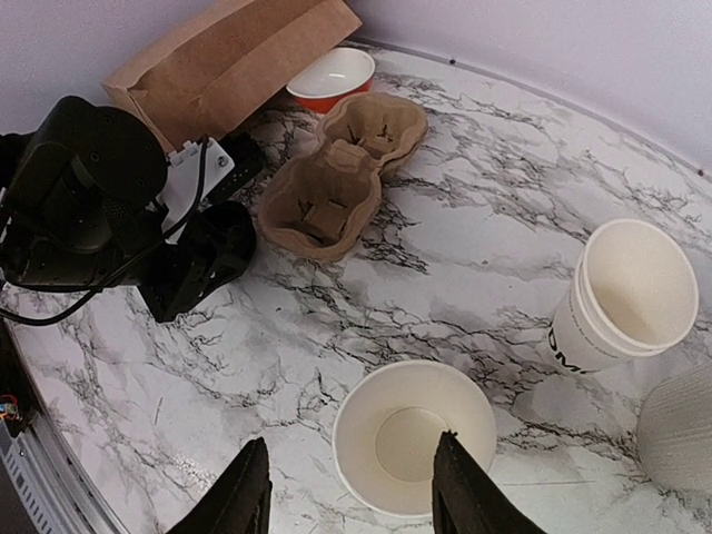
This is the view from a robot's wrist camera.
Input: Compute the depth of the spot at (601, 421) in camera coordinates. Give it in cm. Digits only.
Output: 25.6
Input: Is it more than 20 cm from the camera to the spot at (45, 316)? Answer yes or no.
Output: yes
Input: Distance of the spot at (680, 260) from the lens in cm? Digits only.
Output: 18.5
Input: What's the straight distance from the spot at (45, 316) over to the spot at (601, 421) in cm? Digits only.
Output: 65.5
Input: Measure the spot at (641, 203) to the spot at (632, 144), straight line. Give it in cm. Digits only.
Output: 10.1
Input: Depth reading at the spot at (654, 338) in cm? Digits only.
Output: 19.1
Input: How far is the spot at (680, 260) located from the spot at (654, 338) in cm? Digits only.
Output: 5.4
Input: Of the spot at (330, 47) and the spot at (641, 203), which has the smaller depth?
Output: spot at (641, 203)
